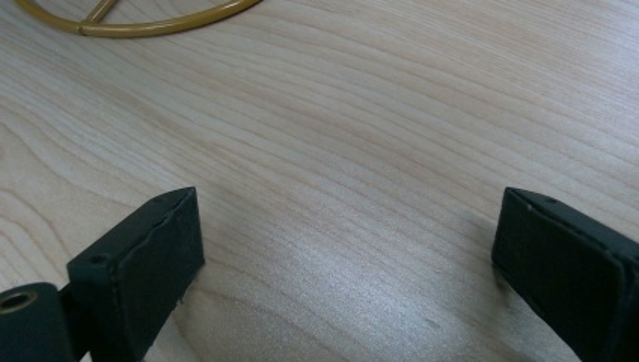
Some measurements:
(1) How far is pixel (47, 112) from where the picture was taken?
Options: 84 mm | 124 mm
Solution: 124 mm
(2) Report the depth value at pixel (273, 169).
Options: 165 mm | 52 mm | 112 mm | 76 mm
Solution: 112 mm
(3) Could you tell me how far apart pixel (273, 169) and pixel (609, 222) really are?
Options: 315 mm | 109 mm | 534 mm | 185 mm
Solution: 109 mm
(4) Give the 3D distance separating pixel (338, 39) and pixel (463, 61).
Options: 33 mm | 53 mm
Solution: 53 mm
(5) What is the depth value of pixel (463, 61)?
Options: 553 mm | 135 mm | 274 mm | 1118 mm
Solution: 135 mm
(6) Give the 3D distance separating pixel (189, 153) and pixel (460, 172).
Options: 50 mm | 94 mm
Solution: 94 mm
